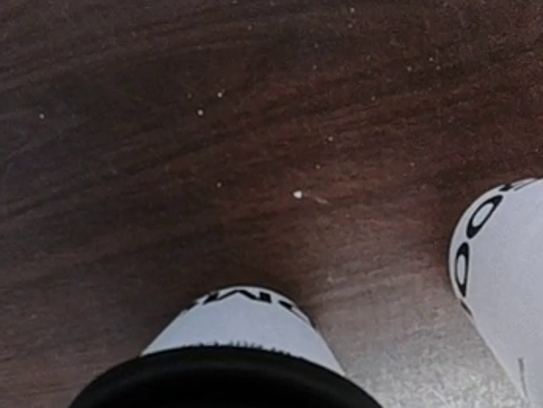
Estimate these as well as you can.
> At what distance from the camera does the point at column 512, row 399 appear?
0.209 m
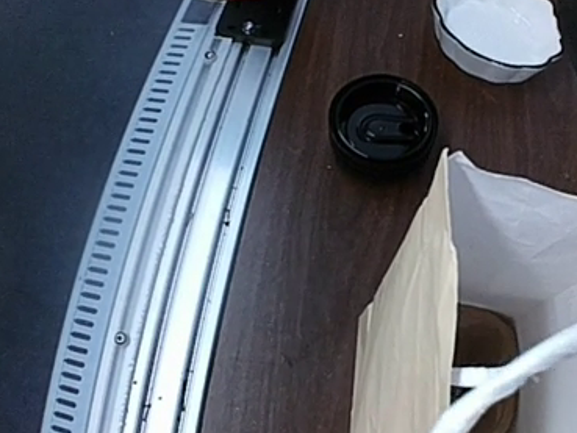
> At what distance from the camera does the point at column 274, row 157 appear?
0.461 m
